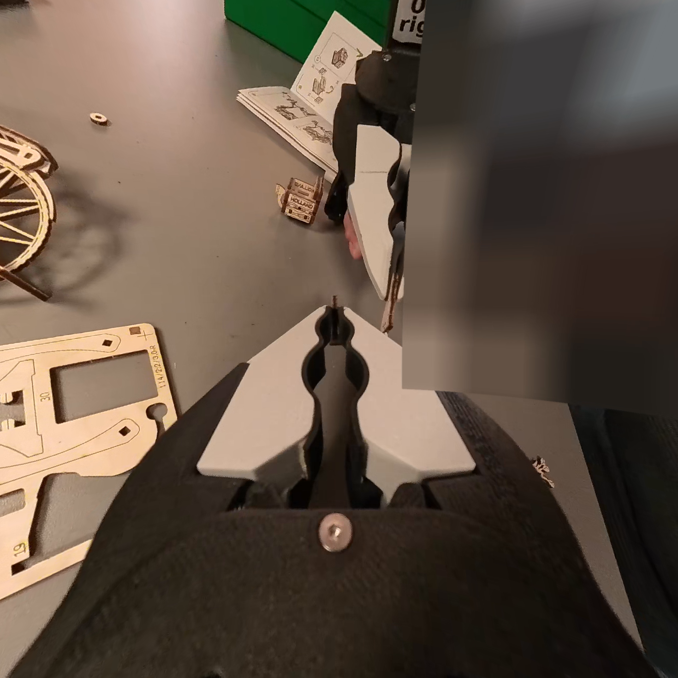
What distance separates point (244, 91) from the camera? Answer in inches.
11.0 inches or so.
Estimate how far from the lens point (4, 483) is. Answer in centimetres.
10.1 centimetres from the camera.
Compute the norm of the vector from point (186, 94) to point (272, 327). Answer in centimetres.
Roughly 24.4 centimetres.
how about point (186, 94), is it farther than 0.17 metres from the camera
yes
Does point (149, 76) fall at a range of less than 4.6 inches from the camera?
no
